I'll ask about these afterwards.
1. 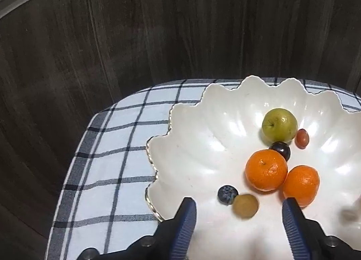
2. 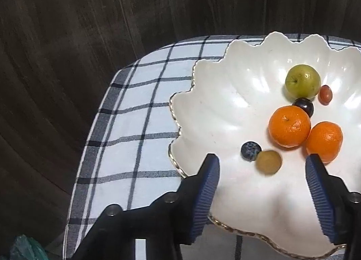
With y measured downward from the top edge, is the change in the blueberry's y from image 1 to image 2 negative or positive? negative
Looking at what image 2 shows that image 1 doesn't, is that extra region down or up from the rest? down
